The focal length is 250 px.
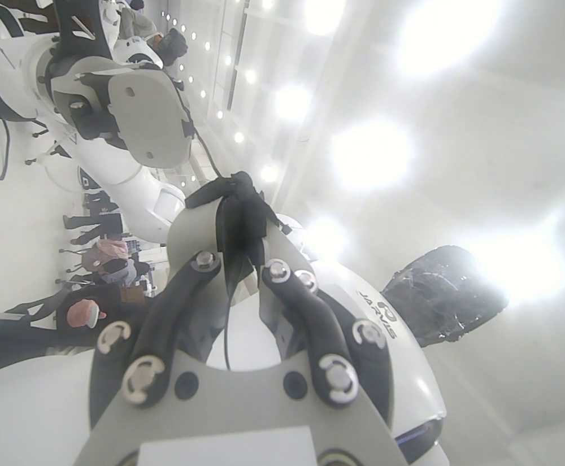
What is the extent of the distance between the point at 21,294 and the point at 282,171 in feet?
14.426

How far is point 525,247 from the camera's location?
10.599 ft

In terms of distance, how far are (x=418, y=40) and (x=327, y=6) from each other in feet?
5.507

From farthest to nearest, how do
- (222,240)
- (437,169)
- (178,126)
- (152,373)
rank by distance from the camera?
1. (437,169)
2. (178,126)
3. (222,240)
4. (152,373)

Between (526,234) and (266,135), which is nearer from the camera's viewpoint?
(526,234)

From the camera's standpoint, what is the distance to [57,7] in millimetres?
148

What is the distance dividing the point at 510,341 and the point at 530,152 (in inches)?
91.21

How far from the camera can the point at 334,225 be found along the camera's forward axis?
4817mm

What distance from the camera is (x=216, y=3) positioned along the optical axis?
535.2 cm

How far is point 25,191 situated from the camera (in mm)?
2038

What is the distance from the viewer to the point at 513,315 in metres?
3.679

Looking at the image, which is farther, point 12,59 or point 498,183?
point 498,183

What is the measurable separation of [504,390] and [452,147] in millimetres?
3125

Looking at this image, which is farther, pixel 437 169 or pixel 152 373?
pixel 437 169

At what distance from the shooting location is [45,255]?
8.189 feet

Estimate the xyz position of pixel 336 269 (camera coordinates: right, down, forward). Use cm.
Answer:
(8.9, 6.0, 47.5)

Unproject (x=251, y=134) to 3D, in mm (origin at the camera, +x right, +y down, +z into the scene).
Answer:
(-784, -2368, 5684)

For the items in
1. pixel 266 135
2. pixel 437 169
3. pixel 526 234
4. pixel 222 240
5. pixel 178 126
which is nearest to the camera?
pixel 222 240

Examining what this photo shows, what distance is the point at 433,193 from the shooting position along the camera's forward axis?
12.047 ft

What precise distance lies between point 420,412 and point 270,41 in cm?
599.7

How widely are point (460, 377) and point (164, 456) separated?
5216mm

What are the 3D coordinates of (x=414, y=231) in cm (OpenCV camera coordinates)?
(183.2, -6.7, 395.2)

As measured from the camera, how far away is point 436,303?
55.1cm
